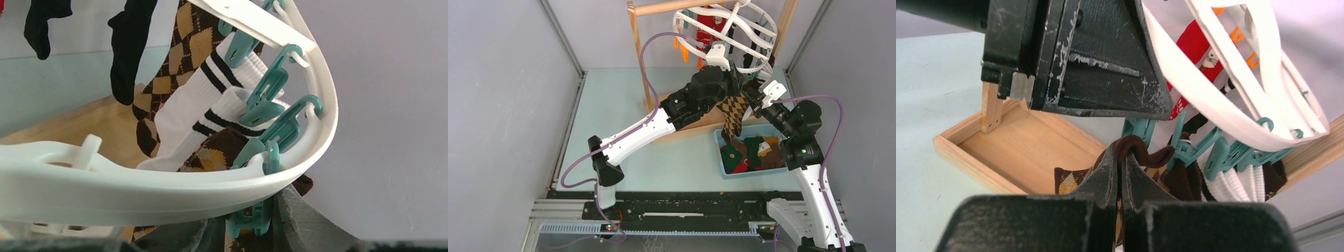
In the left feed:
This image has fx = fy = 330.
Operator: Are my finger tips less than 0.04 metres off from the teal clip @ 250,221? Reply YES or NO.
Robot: YES.
